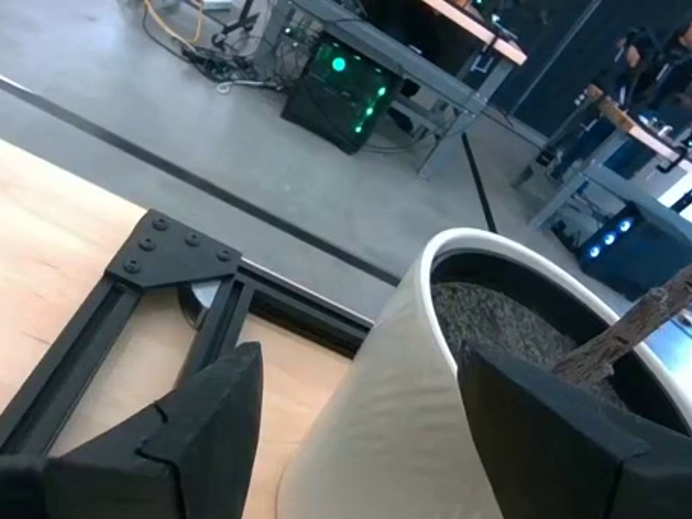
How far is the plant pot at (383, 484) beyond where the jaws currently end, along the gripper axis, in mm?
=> Roughly 23 millimetres
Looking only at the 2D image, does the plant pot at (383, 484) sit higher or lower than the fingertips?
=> Lower
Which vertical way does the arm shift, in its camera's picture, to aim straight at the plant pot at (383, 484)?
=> Down
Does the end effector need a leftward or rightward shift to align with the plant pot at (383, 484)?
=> Right
